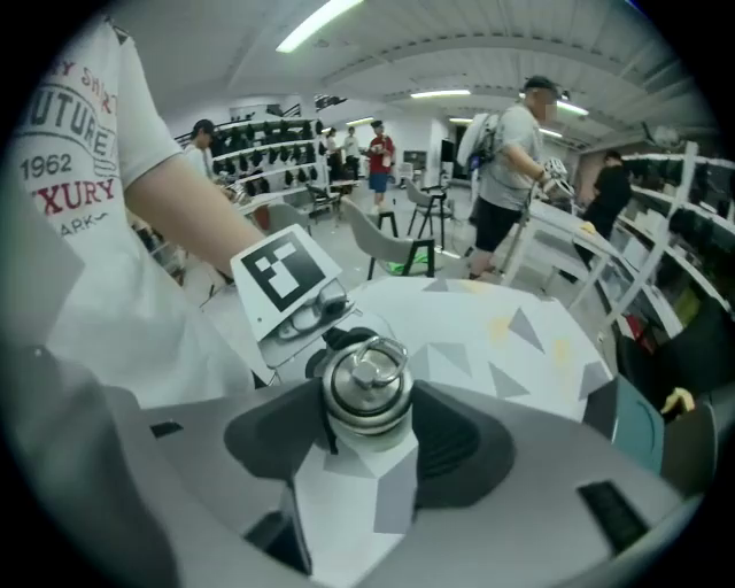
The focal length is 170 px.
[request] i need the depth for the lid at (365, 385)
Options: 20 cm | 13 cm | 9 cm
[reply] 9 cm
[request] In this picture, how far from the camera is the spot at pixel (307, 142)?
Options: 227 cm | 124 cm
[reply] 227 cm
[request] How far away from the viewer does the spot at pixel (315, 295) sit?
Options: 3 cm | 14 cm | 29 cm | 7 cm
[reply] 14 cm
[request] Which is nearest the camera out of the spot at pixel (278, 175) and the spot at pixel (453, 261)?
Options: the spot at pixel (453, 261) | the spot at pixel (278, 175)
[reply] the spot at pixel (453, 261)
